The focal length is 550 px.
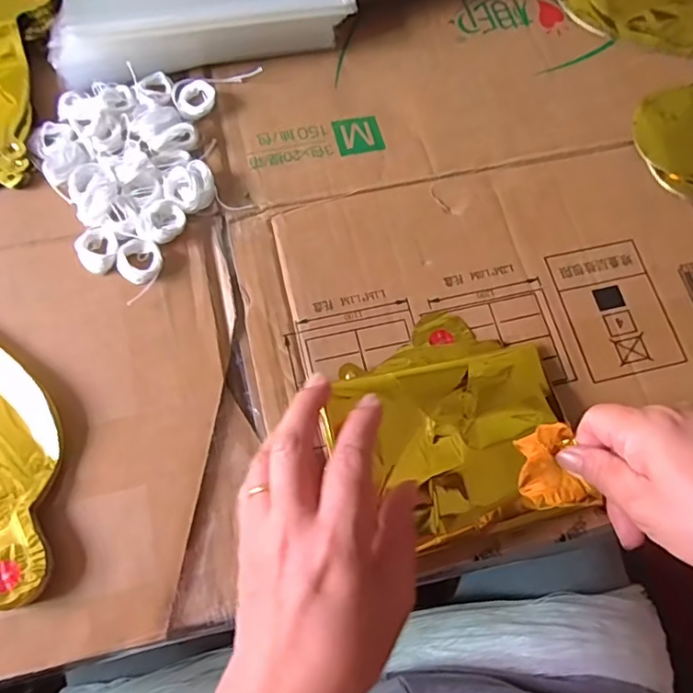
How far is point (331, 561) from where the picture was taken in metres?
0.229

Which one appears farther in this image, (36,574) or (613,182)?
(613,182)

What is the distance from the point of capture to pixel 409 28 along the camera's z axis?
0.446 m

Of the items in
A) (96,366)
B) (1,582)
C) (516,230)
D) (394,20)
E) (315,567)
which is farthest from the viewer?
(394,20)

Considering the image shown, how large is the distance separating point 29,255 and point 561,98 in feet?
1.321

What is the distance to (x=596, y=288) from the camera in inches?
14.33

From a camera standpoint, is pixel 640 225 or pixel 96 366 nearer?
pixel 96 366

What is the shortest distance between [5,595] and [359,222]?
29.3 cm

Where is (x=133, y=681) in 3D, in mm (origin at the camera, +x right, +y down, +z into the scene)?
(-175, 275, 449)

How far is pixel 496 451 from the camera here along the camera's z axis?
303mm

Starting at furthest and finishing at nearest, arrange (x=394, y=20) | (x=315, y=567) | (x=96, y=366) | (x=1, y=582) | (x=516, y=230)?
1. (x=394, y=20)
2. (x=516, y=230)
3. (x=96, y=366)
4. (x=1, y=582)
5. (x=315, y=567)

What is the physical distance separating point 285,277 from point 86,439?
0.155 metres

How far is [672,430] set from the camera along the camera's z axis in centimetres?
26.0

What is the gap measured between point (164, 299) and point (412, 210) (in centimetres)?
17.6

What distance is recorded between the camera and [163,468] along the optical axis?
0.312m

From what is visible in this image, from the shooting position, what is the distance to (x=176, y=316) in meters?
0.348

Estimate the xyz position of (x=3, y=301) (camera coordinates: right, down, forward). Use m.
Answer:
(-0.218, -0.029, 0.348)

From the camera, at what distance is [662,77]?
434 mm

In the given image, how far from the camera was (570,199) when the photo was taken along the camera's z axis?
38.6cm

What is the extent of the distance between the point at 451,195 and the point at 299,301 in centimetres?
13.3

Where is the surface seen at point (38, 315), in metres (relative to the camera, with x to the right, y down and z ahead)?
(-0.194, -0.019, 0.344)

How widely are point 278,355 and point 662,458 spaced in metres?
0.214
